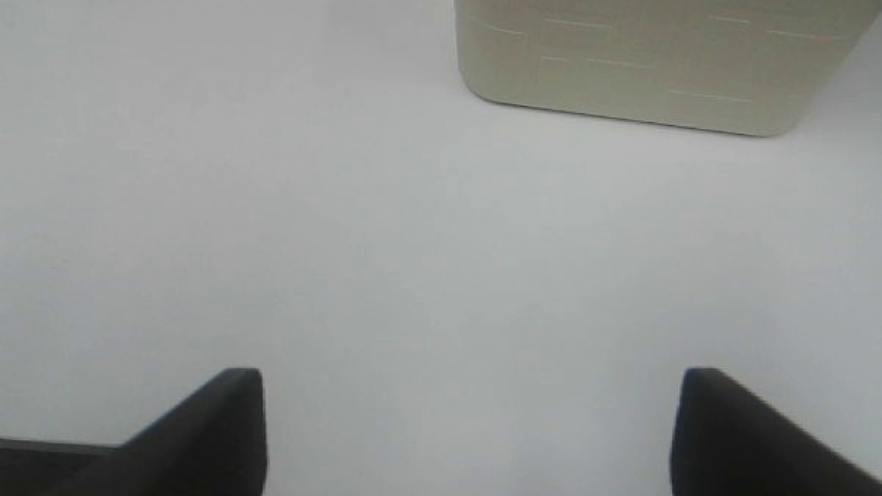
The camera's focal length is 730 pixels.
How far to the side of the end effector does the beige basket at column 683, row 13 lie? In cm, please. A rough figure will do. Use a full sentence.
Measured left/right from the fingertips, the beige basket at column 683, row 13 sits 10 cm right.

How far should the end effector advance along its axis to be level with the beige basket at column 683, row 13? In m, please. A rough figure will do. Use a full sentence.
Measured along the approach axis, the fingertips are short of the beige basket at column 683, row 13 by 0.25 m.

